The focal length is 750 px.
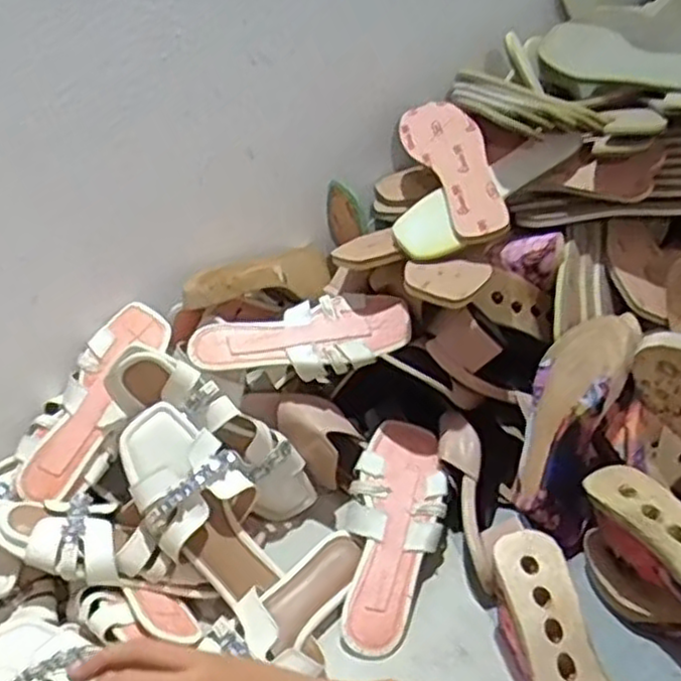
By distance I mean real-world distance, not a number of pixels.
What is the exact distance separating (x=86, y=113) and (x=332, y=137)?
0.30 metres

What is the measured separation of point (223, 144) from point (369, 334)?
0.862 ft

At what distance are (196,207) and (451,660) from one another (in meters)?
0.53

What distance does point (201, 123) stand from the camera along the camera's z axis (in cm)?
80.2

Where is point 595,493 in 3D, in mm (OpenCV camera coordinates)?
(231, 138, 678)

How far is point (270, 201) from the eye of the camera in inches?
35.11

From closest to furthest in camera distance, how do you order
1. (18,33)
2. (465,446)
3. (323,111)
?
1. (18,33)
2. (465,446)
3. (323,111)

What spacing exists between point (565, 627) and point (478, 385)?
254 millimetres

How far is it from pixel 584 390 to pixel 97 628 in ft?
1.62

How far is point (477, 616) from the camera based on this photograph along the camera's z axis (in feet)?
2.27

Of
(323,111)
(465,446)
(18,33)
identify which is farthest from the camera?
(323,111)

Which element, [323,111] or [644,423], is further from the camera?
[323,111]

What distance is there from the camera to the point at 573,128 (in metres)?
0.82

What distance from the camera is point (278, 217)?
0.91 metres

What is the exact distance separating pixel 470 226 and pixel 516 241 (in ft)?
0.24

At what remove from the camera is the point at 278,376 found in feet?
2.74

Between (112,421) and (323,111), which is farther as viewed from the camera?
(323,111)

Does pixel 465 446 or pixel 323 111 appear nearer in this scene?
pixel 465 446

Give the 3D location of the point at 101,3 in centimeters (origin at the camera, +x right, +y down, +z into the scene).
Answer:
(-21.9, -30.8, 69.4)

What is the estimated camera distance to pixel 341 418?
2.650 ft

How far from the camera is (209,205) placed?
844 mm

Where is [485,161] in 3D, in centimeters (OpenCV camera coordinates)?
(16.1, -19.9, 84.6)

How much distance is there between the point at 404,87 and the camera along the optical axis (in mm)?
938
